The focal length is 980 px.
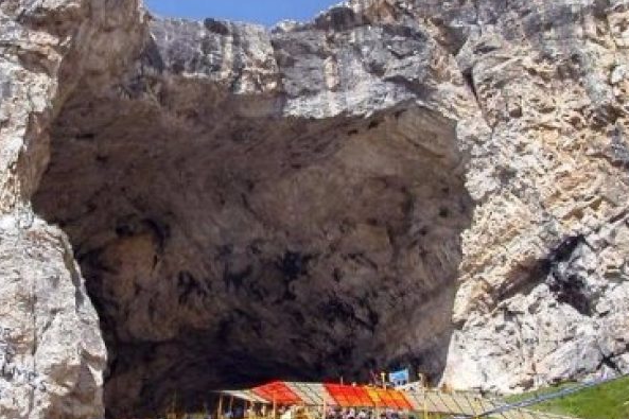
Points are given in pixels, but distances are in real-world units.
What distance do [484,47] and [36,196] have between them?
63.0ft

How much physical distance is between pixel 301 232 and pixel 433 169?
6141 millimetres

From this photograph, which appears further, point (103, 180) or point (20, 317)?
point (103, 180)

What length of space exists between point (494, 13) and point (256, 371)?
64.2ft

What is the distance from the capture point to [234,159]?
39459mm

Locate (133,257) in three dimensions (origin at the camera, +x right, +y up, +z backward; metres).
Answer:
(-7.85, -2.06, -41.88)

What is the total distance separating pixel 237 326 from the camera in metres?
43.8

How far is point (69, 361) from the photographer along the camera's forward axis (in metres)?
19.9

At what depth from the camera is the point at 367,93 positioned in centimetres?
3823

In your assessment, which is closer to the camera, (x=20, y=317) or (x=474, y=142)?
(x=20, y=317)

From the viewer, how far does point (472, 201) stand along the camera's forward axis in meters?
39.9

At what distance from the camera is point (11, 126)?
2792 centimetres

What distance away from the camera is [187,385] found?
4612cm

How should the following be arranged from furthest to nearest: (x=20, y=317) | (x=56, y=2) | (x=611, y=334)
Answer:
(x=611, y=334), (x=56, y=2), (x=20, y=317)

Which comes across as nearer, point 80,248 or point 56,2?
point 56,2

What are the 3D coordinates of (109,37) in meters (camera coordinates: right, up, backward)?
(-6.95, 5.84, -33.05)

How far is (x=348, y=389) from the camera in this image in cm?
3183

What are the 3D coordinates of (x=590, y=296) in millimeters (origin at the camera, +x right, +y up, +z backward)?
(10340, -3282, -37317)

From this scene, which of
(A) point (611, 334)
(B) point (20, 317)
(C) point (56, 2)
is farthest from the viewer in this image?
(A) point (611, 334)

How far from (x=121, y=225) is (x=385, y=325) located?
40.1ft

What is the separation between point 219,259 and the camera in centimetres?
4218

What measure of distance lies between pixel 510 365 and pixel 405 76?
1187 centimetres

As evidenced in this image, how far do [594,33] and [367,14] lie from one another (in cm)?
919
